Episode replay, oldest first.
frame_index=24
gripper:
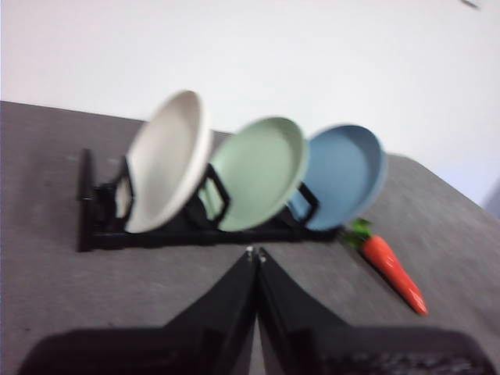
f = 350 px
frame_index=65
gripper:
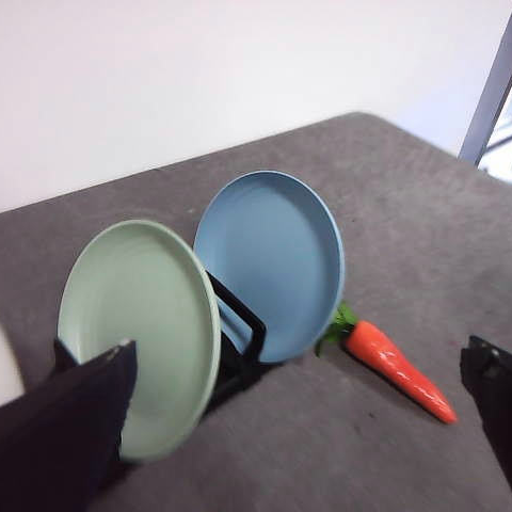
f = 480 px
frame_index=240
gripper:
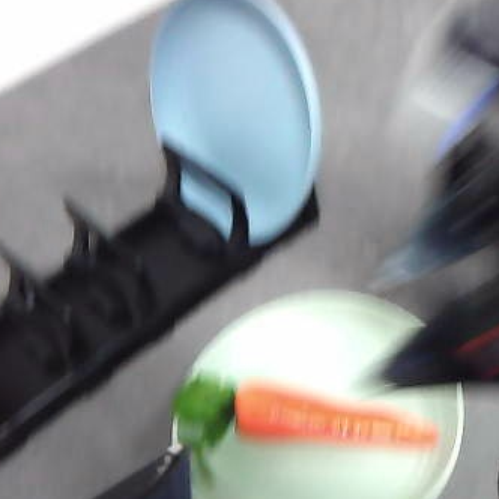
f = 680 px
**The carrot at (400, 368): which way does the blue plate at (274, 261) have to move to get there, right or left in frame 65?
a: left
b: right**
b

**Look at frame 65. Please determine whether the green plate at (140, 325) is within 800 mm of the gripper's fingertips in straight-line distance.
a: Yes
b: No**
a

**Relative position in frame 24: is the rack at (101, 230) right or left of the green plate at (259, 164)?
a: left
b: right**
a

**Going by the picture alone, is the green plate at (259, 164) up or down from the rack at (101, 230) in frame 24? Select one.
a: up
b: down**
a

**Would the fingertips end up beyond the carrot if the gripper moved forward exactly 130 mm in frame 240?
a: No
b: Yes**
a

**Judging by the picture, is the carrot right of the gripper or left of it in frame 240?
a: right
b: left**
b

